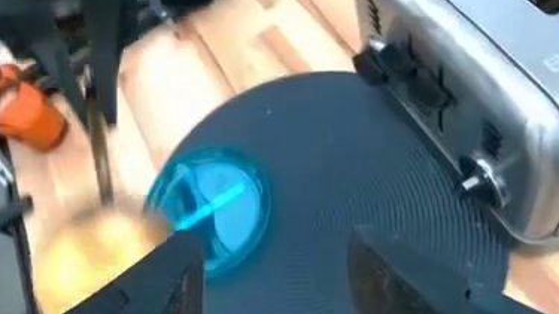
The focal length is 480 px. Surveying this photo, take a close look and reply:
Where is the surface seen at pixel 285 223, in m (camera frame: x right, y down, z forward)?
(0.005, 0.071, 0.515)

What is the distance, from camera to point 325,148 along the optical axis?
544 millimetres

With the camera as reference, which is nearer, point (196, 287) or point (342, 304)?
point (196, 287)

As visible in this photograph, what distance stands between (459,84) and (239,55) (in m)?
0.350

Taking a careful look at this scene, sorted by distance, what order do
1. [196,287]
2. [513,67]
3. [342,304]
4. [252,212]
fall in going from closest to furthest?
1. [196,287]
2. [513,67]
3. [342,304]
4. [252,212]

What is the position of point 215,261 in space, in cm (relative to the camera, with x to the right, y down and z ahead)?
(-6.9, 11.2, 51.3)

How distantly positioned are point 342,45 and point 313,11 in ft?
0.249

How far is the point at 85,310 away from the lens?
63mm

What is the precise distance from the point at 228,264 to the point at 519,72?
32.4 centimetres

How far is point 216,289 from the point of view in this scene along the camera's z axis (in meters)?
0.501

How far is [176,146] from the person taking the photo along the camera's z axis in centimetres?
60.6

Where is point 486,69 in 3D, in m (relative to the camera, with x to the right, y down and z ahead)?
(0.138, -0.059, 0.336)

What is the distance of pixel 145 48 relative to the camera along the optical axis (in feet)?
2.332

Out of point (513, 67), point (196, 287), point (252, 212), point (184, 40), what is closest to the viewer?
point (196, 287)

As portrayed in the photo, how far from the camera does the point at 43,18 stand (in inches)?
9.79

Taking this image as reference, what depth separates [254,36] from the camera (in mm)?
658

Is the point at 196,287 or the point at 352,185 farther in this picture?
the point at 352,185

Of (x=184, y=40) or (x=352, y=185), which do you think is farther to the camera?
(x=184, y=40)

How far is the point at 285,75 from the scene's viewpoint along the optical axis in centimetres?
61.0

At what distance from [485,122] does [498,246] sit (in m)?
0.146

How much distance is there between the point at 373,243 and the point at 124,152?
57.8cm

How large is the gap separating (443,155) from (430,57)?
14.9 centimetres

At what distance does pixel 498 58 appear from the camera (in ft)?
1.092
